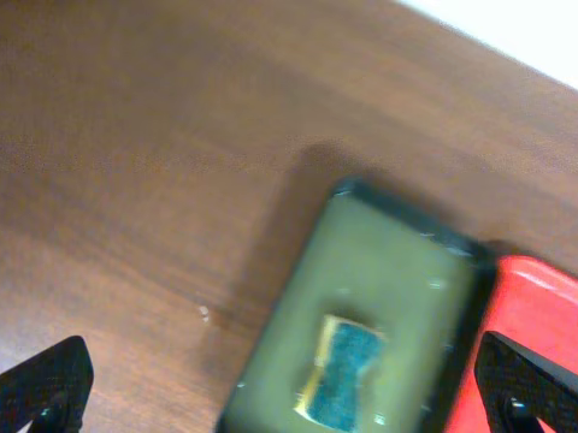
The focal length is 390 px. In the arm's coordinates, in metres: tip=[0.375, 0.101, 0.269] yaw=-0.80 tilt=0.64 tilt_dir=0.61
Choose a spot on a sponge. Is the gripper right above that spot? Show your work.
Sponge: at (351, 343)
Where the gripper would land: (249, 304)
Error right in the picture ~ 0.092 m
Error up in the picture ~ -0.033 m
Picture right, in the arm's axes = (cos(yaw), sin(yaw)) = (cos(-0.80), sin(-0.80)) = (0.697, -0.717)
Picture up, in the arm's axes = (-sin(yaw), cos(yaw)) = (0.717, 0.697)
Move = error right * picture right + error up * picture up = 0.092 * (0.697, -0.717) + (-0.033) * (0.717, 0.697) = (0.040, -0.089) m
Goal = tip + move = (0.375, 0.101) + (0.040, -0.089) = (0.415, 0.012) m
Length of the move = sqrt(0.040**2 + (-0.089)**2) = 0.098 m
Lined up (within 0.02 m)? 0.098 >= 0.02, so no
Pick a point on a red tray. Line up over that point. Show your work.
Red tray: at (570, 324)
Where the gripper would land: (249, 304)
Error right in the picture ~ 0.343 m
Error up in the picture ~ -0.020 m
Picture right, in the arm's axes = (cos(yaw), sin(yaw)) = (cos(-0.80), sin(-0.80)) = (0.697, -0.717)
Picture up, in the arm's axes = (-sin(yaw), cos(yaw)) = (0.717, 0.697)
Move = error right * picture right + error up * picture up = 0.343 * (0.697, -0.717) + (-0.020) * (0.717, 0.697) = (0.225, -0.260) m
Goal = tip + move = (0.375, 0.101) + (0.225, -0.260) = (0.600, -0.159) m
Length of the move = sqrt(0.225**2 + (-0.260)**2) = 0.344 m
Lined up to begin with (within 0.02 m)? 0.344 >= 0.02, so no
